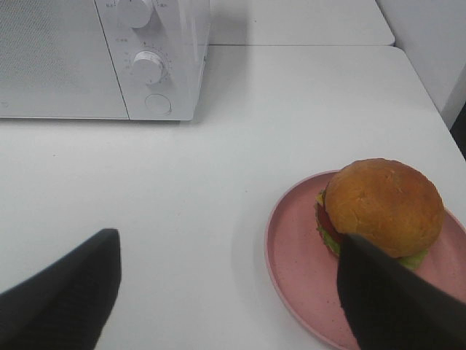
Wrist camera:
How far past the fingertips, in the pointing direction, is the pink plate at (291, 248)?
Approx. 22.5 centimeters
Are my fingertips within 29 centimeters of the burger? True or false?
True
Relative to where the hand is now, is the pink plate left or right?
Right
